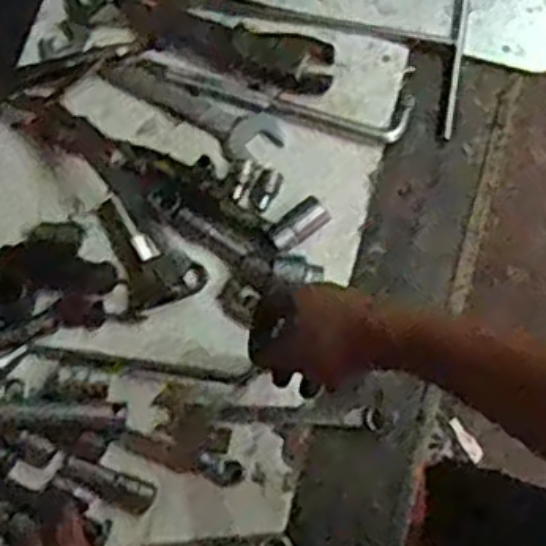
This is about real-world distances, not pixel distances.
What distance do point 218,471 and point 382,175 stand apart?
0.297 metres

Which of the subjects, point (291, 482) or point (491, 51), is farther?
point (491, 51)

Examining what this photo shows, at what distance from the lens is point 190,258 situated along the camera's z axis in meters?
0.805

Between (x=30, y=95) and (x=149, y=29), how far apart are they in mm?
132

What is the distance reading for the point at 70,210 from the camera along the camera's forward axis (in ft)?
2.640

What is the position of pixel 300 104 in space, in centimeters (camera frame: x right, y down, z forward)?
(2.6, -15.8, 83.9)

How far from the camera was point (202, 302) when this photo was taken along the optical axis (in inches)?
31.47

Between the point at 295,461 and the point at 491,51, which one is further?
the point at 491,51

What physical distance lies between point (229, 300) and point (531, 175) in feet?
2.873

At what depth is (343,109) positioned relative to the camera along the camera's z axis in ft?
2.758

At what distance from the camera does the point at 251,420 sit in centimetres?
78.0

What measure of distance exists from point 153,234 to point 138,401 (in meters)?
0.146

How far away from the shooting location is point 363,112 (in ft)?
2.758

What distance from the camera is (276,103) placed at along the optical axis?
84.0 cm

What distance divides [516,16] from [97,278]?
0.472 metres

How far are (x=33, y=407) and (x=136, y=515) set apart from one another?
0.121 m

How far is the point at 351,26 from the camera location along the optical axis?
86.7cm

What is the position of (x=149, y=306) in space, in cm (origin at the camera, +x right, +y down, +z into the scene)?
(-10.9, 2.9, 79.4)

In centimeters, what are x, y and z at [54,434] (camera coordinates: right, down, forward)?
(-17.9, 13.2, 75.1)

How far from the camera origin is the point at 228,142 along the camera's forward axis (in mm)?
832
